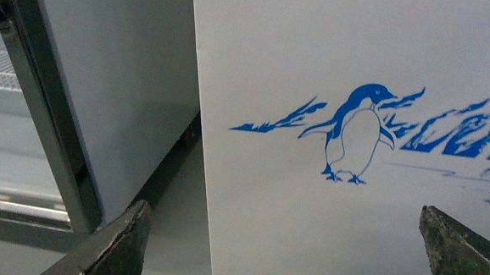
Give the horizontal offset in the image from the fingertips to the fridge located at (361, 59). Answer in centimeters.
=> Right by 8.2 cm.
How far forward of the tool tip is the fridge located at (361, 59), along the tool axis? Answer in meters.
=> Approximately 0.207 m.
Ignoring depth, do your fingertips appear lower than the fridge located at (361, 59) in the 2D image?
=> Yes.
